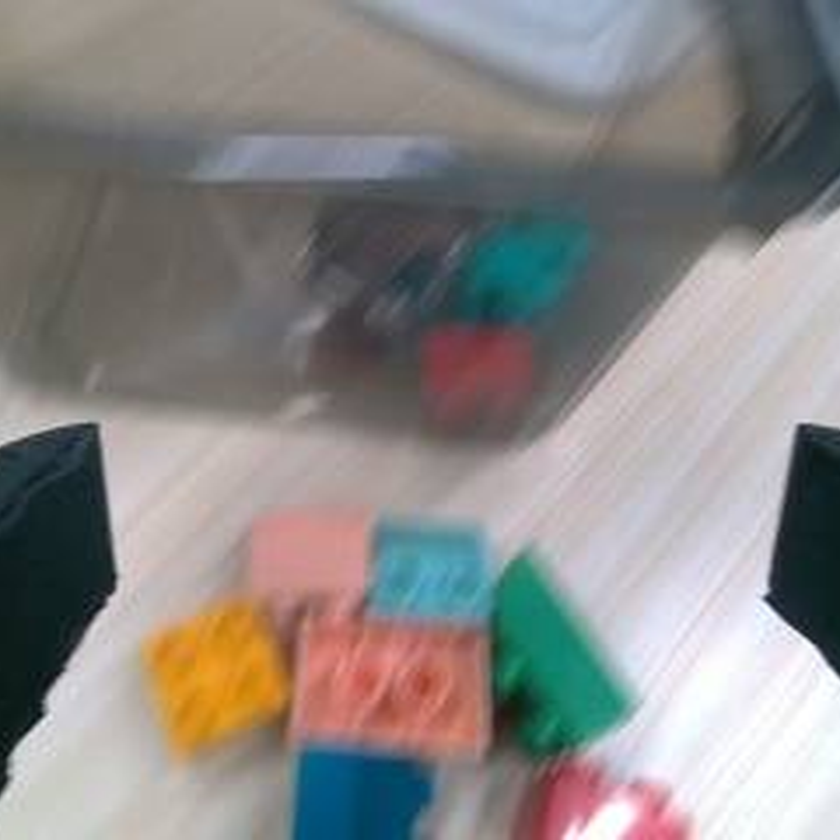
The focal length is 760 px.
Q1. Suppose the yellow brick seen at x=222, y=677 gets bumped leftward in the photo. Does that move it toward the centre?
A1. no

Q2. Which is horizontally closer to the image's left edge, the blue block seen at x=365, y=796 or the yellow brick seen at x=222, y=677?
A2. the yellow brick

